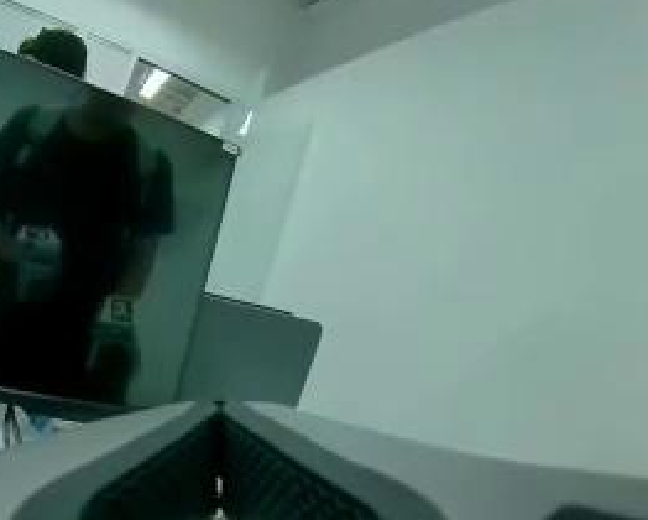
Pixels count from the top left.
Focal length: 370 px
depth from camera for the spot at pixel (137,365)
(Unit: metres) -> 0.379 metres or so.
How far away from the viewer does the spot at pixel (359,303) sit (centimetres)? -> Maybe 175.4 centimetres.
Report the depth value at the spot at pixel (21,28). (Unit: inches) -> The spot at pixel (21,28) sits about 66.6 inches away.
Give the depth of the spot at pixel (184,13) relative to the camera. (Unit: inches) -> Maybe 95.2 inches.
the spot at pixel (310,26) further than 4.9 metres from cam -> No
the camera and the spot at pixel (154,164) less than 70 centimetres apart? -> Yes
